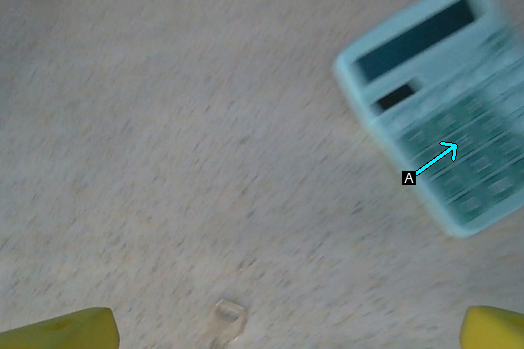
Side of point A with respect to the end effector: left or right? right
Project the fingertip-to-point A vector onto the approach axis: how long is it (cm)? 13.9
